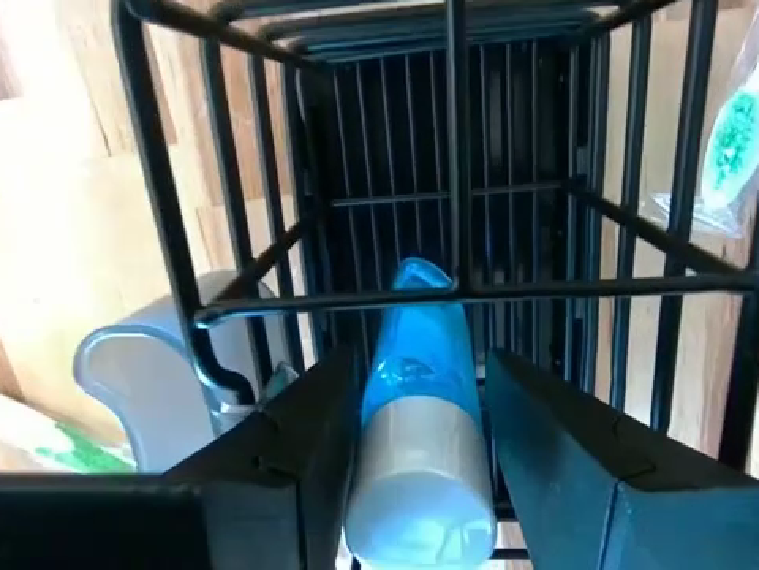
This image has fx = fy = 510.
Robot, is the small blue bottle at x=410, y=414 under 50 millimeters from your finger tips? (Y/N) Y
